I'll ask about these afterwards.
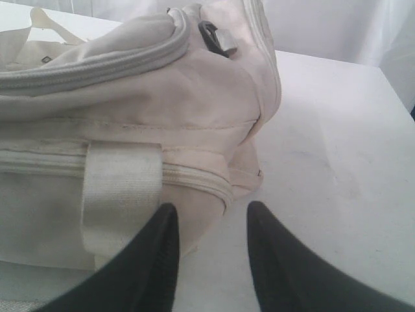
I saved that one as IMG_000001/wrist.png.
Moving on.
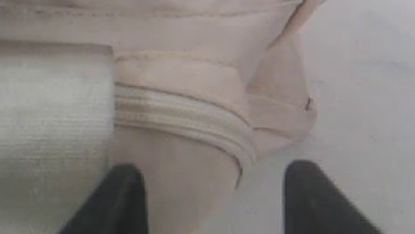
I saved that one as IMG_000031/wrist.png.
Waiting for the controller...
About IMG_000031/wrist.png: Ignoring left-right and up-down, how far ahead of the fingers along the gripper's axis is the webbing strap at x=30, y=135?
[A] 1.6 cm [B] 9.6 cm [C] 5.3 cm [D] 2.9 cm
[C]

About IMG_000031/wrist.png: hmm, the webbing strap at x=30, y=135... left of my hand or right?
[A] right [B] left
[B]

